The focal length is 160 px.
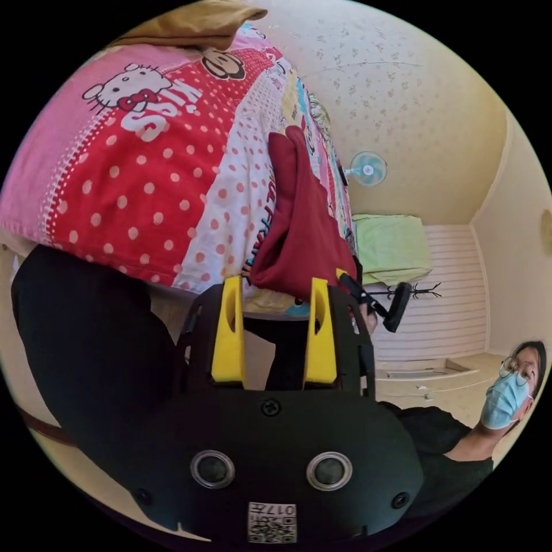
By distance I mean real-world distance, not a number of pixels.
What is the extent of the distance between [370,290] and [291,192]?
253.6cm

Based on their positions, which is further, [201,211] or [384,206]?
[384,206]

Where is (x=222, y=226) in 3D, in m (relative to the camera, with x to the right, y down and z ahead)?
(-0.048, -0.047, 0.131)

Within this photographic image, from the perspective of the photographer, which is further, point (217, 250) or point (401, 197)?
point (401, 197)

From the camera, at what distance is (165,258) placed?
104 mm

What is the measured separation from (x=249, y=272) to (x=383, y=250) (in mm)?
2444

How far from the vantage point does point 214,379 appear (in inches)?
2.38

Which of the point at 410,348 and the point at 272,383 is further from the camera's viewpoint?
the point at 410,348

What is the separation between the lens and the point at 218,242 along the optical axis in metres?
0.132

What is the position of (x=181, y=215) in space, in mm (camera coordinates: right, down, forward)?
(-70, -48, 100)

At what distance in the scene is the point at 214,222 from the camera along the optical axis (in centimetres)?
12.3

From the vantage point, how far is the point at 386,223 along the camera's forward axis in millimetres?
2045

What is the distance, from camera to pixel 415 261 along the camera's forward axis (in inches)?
71.12

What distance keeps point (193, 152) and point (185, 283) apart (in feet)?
0.353

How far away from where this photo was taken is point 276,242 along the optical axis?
0.621ft

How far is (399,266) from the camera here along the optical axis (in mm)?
1904

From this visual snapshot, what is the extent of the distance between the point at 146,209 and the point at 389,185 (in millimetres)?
2410

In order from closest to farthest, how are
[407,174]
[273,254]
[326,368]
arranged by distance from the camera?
[326,368] → [273,254] → [407,174]

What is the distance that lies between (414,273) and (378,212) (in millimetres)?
1061

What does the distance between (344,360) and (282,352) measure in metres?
0.537

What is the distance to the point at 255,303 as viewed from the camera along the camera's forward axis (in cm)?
21.8

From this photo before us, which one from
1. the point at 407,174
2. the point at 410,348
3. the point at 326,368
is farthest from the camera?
the point at 410,348

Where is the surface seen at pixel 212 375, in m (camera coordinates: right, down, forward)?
(-0.029, 0.041, 0.062)
